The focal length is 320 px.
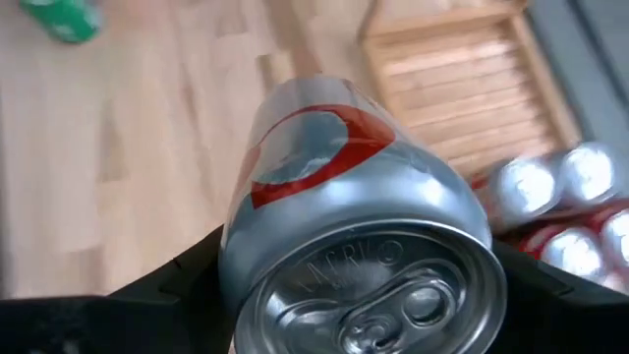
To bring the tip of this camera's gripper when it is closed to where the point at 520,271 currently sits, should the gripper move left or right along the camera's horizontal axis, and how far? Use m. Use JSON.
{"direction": "right", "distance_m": 0.033}

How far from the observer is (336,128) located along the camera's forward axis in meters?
0.080

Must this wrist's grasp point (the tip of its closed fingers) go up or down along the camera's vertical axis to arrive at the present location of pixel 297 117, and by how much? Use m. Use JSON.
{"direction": "up", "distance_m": 0.036}

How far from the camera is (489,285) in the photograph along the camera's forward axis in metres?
0.069

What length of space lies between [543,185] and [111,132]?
479 mm

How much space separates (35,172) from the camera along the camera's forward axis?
366 mm

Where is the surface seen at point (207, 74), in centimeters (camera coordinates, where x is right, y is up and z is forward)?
(-15.0, 13.6, 42.0)

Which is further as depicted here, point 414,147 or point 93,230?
point 93,230

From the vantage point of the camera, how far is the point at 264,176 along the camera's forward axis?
0.074 m

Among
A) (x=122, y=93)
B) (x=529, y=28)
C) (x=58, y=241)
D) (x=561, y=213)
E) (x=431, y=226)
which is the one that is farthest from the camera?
(x=529, y=28)

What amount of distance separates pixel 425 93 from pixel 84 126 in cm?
44.4

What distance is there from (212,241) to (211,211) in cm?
31.2

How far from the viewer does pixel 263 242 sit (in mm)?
63

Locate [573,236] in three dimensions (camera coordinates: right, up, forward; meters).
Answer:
(0.230, -0.054, 0.287)

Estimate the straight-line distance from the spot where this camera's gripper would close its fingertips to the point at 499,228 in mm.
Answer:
267

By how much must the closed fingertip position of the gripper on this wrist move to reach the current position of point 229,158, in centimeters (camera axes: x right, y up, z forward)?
(-12.4, 4.1, 28.7)

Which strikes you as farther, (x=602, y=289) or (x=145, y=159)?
(x=145, y=159)

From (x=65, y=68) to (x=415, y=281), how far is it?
0.505 metres

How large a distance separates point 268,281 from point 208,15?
0.475 meters

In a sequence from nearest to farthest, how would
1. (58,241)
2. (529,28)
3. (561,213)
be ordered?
(561,213) < (58,241) < (529,28)

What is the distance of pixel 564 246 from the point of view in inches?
11.10

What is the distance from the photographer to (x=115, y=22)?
0.423 metres

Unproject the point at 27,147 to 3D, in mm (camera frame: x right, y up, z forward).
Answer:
(-348, 35, 372)

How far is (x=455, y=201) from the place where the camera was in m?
0.066

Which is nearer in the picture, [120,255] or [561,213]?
[561,213]

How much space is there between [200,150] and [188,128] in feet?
0.111

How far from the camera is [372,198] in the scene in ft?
0.204
